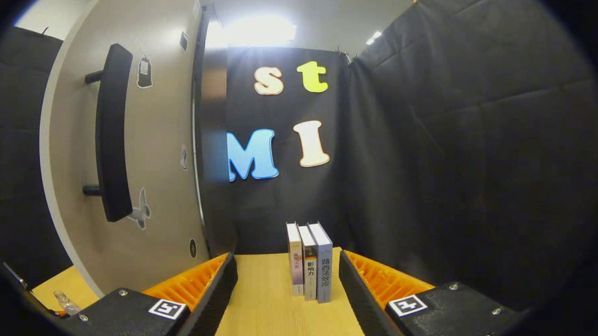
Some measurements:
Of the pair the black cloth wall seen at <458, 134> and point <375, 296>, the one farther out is the black cloth wall seen at <458, 134>.
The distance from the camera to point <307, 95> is 119 centimetres.
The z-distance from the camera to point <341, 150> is 114 centimetres.
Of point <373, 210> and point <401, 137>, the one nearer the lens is point <401, 137>.
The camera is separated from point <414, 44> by 63 centimetres.
